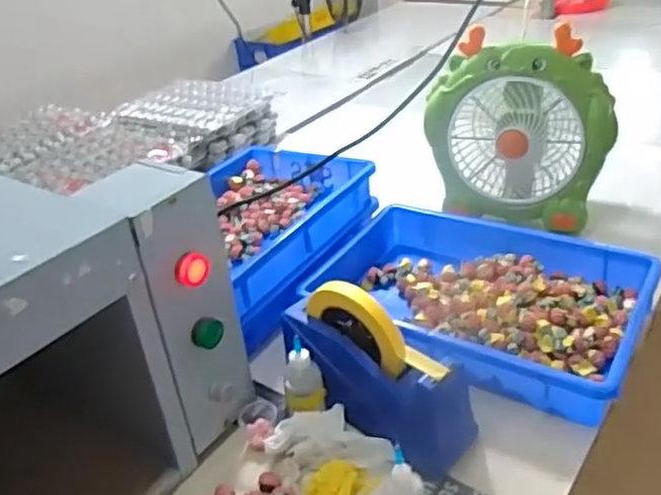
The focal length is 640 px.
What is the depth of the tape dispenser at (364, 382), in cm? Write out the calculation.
Opposite edges: (293, 304), (466, 450)
True size ≈ 22.0 cm
Size in the image = √((466 - 293)² + (450 - 304)²) = 226 px
Depth = focal length × true size / size in the image = 640 × 22.0 / 226 = 62.3 cm
